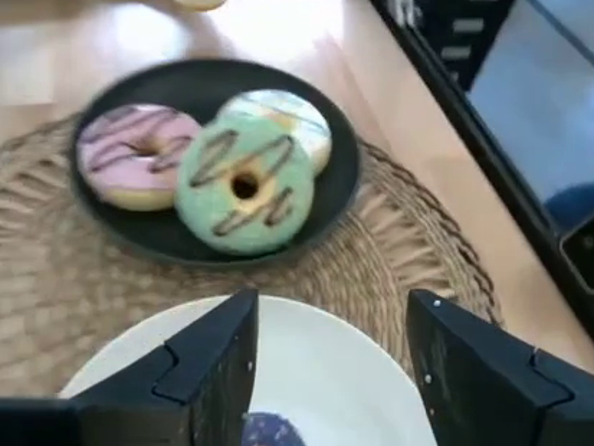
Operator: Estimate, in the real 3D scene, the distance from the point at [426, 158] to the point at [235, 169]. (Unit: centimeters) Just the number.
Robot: 18.2
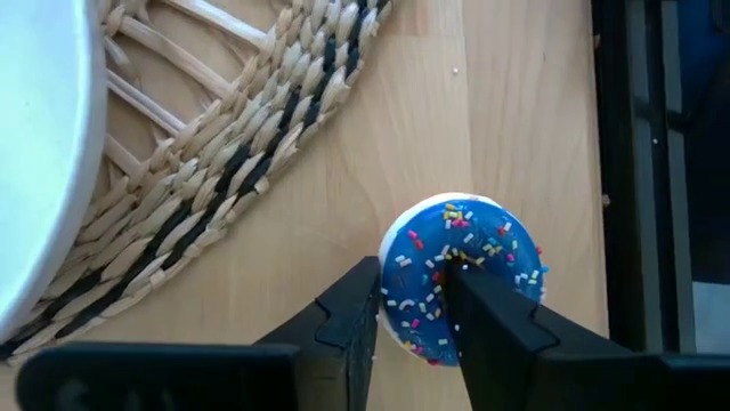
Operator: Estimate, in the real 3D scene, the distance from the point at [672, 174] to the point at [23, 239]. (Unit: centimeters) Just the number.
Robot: 18.4
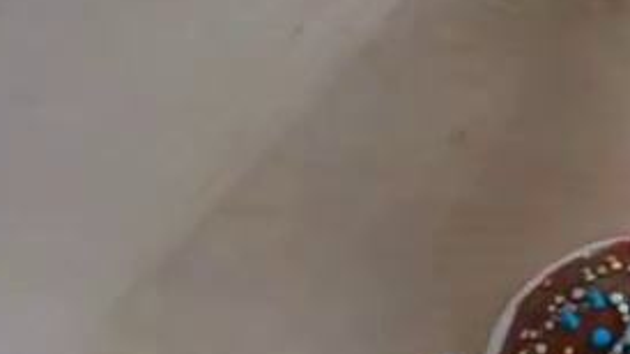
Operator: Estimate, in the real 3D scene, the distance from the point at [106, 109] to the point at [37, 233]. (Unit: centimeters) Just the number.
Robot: 2.4
